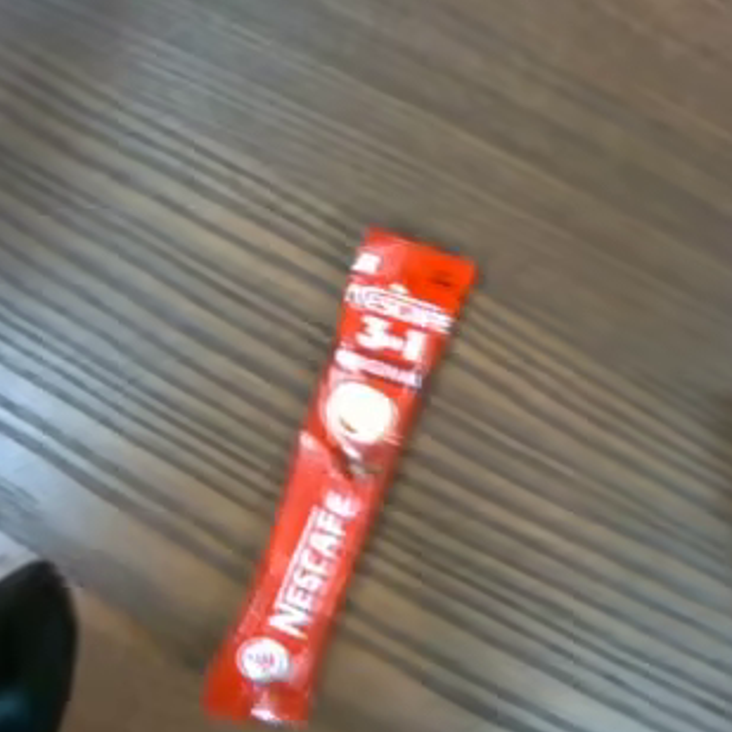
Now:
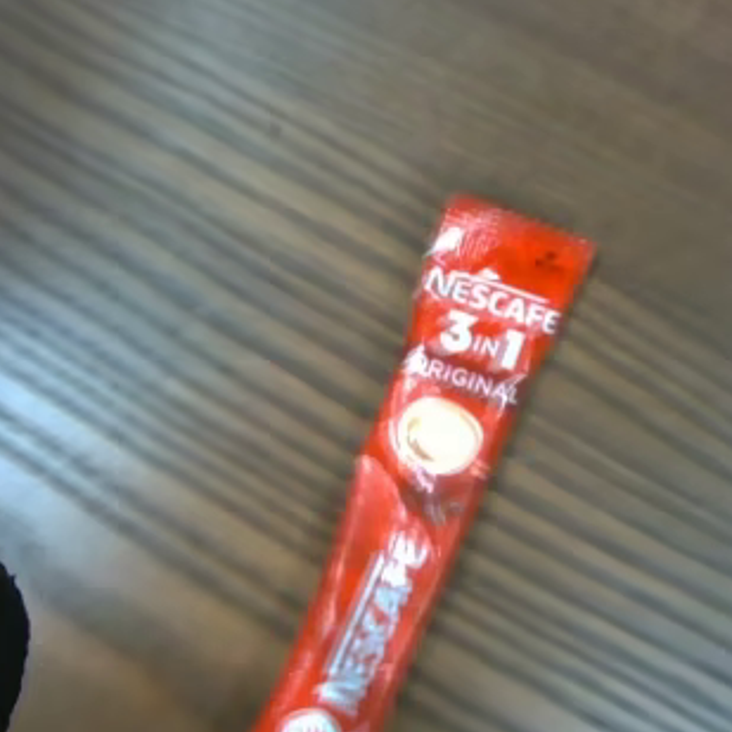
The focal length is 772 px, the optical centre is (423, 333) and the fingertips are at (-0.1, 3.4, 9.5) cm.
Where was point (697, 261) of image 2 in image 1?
[554, 277]
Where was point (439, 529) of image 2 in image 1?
[363, 488]
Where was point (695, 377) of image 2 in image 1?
[556, 365]
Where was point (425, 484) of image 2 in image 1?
[352, 452]
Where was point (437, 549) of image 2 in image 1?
[362, 505]
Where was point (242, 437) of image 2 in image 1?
[206, 418]
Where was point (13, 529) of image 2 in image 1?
[17, 500]
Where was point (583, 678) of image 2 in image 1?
[481, 606]
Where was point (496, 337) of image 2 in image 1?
[401, 336]
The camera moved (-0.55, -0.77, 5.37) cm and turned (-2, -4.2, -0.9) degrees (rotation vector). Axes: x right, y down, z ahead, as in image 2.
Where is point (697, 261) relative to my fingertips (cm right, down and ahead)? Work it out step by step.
Same point in image 1: (554, 277)
Lens distortion: small
Corrected for the turn = (554, 277) rotated by (2, 4.2, 0.9) degrees = (615, 251)
Disparity in x = 615 − 697 = -82 px
Pixels from centre = 615 − 423 = 192 px
Depth = (focal length × move right − pixels from centre × move ahead) ÷ disparity = (772 × (-0.55) − 192 × 5.37) ÷ (-82) = (-424.6 − 1031.04) ÷ (-82) = -1455.64 ÷ (-82) = 17.8 cm
Right of the camera = (x − centre x) × depth ÷ focal length = (697 − 423) × 17.8 ÷ 772 = 6.3 cm
Down from the camera = (y − centre y) × depth ÷ focal length = (261 − 333) × 17.8 ÷ 772 = -1.7 cm
Offset = (right, down, depth) − fingertips = (6.3, -1.7, 17.8) − (-0.1, 3.4, 9.5) = (6.4, -5.1, 8.3) cm
Is that point where the fingertips would close? no
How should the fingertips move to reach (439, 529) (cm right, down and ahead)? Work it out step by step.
Same point in image 1: (363, 488)
Lens distortion: small
Corrected for the turn = (363, 488) rotated by (2, 4.2, 0.9) degrees = (418, 459)
Disparity in y = 459 − 529 = -70 px
Pixels from centre = 459 − 333 = 126 px
Depth = (focal length × move down − pixels from centre × move ahead) ÷ disparity = (772 × (-0.77) − 126 × 5.37) ÷ (-70) = (-594.44 − 676.62) ÷ (-70) = -1271.06 ÷ (-70) = 18.2 cm
Right of the camera = (x − centre x) × depth ÷ focal length = (439 − 423) × 18.2 ÷ 772 = 0.4 cm
Down from the camera = (y − centre y) × depth ÷ focal length = (529 − 333) × 18.2 ÷ 772 = 4.6 cm
Offset = (right, down, depth) − fingertips = (0.4, 4.6, 18.2) − (-0.1, 3.4, 9.5) = (0.5, 1.2, 8.7) cm
Is that point where the fingertips would close? no
